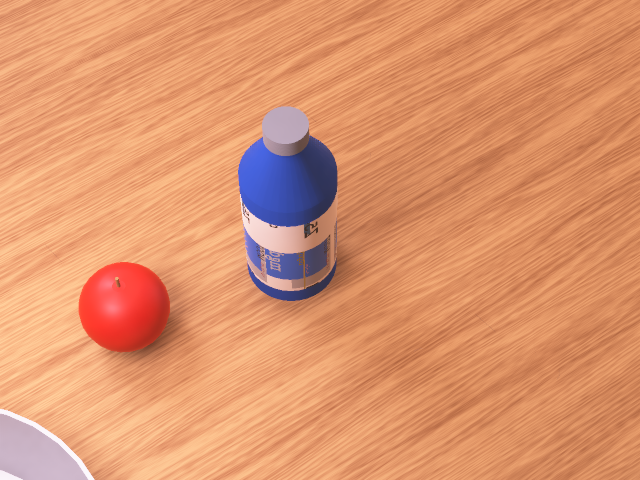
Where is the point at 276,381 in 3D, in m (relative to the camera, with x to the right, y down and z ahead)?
(-0.031, 0.100, 0.914)

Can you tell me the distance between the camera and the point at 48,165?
1015 mm

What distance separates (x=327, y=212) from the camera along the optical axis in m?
0.873

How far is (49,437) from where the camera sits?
84.4 centimetres

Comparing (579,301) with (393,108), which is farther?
(393,108)

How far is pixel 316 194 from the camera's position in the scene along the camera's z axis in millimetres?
850

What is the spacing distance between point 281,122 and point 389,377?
0.682 feet

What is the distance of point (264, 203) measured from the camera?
33.47 inches

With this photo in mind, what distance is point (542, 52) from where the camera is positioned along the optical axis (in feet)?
3.520

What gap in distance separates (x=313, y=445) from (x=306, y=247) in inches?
5.35

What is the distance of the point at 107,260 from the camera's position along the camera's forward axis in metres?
0.968

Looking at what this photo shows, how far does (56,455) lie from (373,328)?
24.2 cm

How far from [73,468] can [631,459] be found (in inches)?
14.72

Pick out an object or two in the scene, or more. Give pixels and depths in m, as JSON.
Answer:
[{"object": "bottle", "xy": [289, 208], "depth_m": 0.848}]

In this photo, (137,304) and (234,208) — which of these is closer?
(137,304)

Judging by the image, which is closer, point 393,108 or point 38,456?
point 38,456

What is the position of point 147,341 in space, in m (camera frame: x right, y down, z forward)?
(-0.120, 0.071, 0.902)

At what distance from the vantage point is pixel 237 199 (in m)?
0.997
